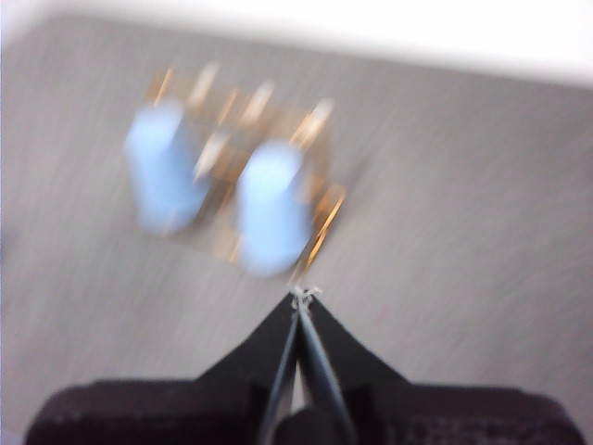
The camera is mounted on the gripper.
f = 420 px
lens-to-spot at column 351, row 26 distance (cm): 80.7
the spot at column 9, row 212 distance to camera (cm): 62.1
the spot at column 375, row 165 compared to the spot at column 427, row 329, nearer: spot at column 427, row 329
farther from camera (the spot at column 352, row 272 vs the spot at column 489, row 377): spot at column 352, row 272
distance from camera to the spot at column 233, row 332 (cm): 49.3
